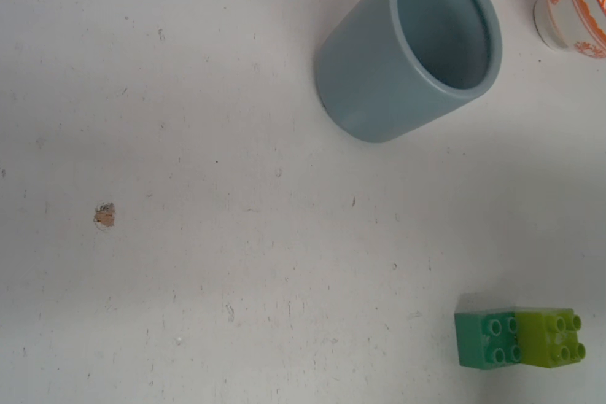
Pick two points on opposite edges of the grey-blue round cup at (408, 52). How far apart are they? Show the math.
True span: about 7.2 cm
Edge pixels: (359, 2), (460, 106)
Span in the image = sqrt((460 - 359)^2 + (106 - 2)^2) = 145 px
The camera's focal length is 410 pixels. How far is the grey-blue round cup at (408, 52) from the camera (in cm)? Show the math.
Distance from the camera = focal length * true span / span in the image = 410 * 7.2 / 145 = 20.4 cm
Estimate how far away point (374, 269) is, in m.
0.257
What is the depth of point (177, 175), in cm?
21.8
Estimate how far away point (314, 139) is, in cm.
25.5
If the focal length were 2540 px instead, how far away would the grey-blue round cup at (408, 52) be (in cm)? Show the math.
Distance from the camera = focal length * true span / span in the image = 2540 * 7.2 / 145 = 126.1 cm
